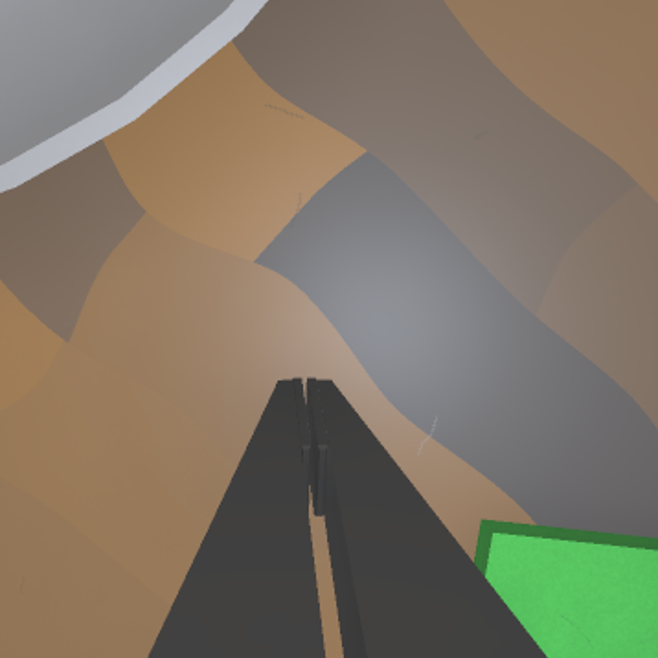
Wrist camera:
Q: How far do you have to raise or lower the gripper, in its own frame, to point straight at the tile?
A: Estimate: 4.2 centimetres down.
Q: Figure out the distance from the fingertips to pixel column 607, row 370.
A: 6.3 centimetres from the fingertips.
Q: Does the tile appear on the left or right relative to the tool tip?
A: Should be right.
